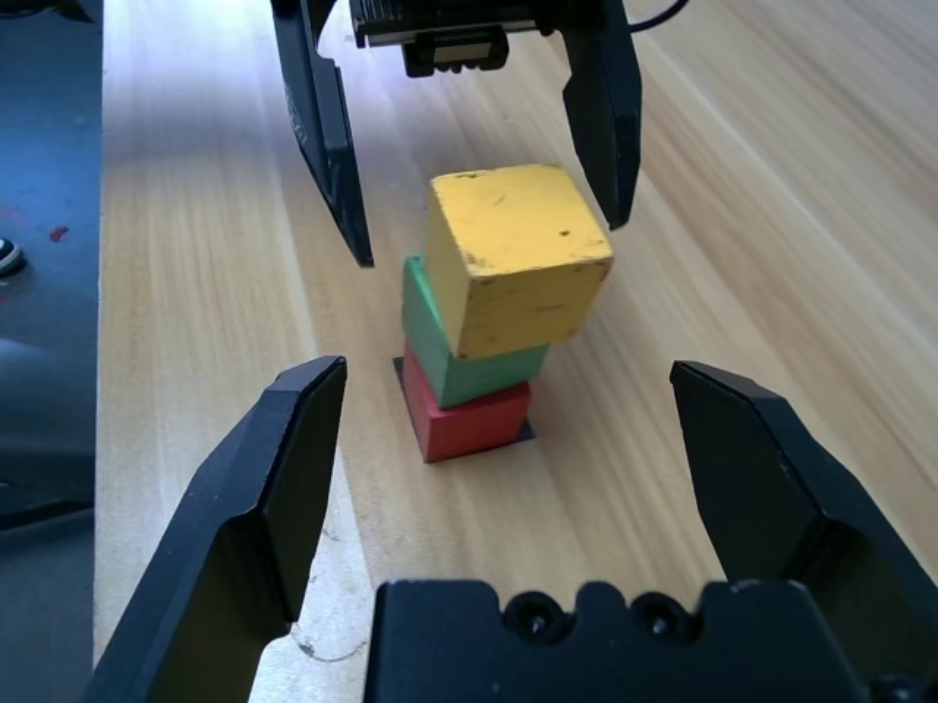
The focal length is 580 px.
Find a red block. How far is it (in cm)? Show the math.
Location: (484, 423)
Edge pixels: (407, 400), (517, 434)
Apparent size = √((517 - 407)² + (434 - 400)²) = 115 px
Actual size ≈ 4.7 cm
Distance from the camera = focal length · actual size / apparent size = 580 · 4.7 / 115 = 23.7 cm
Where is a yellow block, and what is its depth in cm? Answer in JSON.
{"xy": [519, 252], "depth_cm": 14.7}
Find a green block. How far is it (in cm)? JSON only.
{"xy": [458, 380], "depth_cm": 19.5}
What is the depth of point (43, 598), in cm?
85.5
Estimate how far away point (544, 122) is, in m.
0.39
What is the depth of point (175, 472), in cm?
22.3
